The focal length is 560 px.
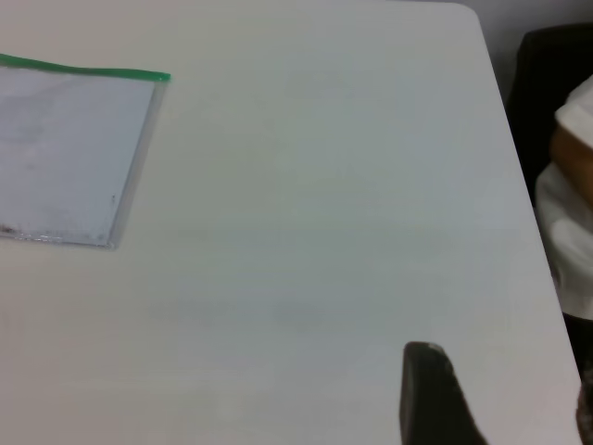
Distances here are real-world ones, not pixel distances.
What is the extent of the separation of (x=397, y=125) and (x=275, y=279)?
0.781 ft

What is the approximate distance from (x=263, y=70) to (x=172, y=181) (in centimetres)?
18.9

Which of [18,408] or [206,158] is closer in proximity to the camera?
[18,408]

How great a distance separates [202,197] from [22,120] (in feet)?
0.717

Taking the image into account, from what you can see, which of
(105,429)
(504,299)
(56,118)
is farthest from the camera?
(56,118)

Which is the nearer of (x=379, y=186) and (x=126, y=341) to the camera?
(x=126, y=341)

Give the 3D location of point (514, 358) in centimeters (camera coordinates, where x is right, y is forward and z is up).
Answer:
(19.3, 49.1, -11.3)

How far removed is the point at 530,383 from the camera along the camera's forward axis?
0.480 meters

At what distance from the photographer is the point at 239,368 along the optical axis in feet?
1.553

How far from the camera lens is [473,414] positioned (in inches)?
18.20

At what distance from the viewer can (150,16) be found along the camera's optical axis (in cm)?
71.3

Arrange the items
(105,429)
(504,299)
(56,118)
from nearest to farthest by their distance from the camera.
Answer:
1. (105,429)
2. (504,299)
3. (56,118)

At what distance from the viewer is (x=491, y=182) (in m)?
0.596

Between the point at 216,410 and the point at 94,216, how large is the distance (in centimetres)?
22.5

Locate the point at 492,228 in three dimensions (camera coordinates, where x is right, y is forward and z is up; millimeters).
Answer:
(200, 563, -1)

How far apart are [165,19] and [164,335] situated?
1.382 ft

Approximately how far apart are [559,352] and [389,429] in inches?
6.67

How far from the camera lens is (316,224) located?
0.556 m

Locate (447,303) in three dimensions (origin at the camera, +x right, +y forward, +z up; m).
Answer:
(0.142, 0.516, -0.070)

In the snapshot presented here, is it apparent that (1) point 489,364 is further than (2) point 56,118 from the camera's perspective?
No

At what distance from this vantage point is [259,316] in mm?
499

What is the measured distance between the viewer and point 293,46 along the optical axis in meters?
0.695

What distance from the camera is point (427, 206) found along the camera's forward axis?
22.60 inches
